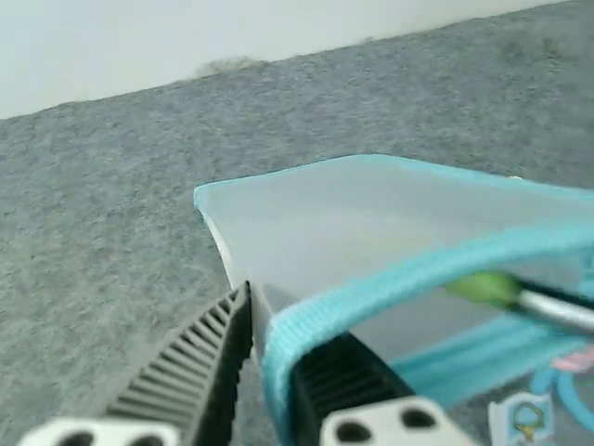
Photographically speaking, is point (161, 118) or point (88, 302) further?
point (161, 118)

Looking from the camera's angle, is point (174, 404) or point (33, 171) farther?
point (33, 171)

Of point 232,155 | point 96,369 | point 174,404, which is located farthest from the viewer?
point 232,155

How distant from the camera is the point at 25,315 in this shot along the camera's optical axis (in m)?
0.239

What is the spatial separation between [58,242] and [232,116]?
0.493ft

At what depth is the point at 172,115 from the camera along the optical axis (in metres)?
0.334

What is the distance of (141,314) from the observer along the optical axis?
0.753 feet

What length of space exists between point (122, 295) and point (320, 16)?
0.948ft

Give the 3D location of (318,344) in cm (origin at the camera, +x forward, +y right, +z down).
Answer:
(9.6, 0.5, 2.7)

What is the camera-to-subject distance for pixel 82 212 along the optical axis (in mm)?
283

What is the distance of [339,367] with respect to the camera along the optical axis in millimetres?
91

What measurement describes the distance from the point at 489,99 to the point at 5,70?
1.262 feet

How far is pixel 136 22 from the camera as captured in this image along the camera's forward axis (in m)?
0.347

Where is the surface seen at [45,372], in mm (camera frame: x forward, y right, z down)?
(217, -130, 76)

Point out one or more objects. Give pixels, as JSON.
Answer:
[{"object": "pouch", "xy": [371, 223]}]

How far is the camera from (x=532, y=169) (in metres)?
0.256

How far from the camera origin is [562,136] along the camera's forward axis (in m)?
0.270

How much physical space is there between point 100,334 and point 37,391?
0.038 metres
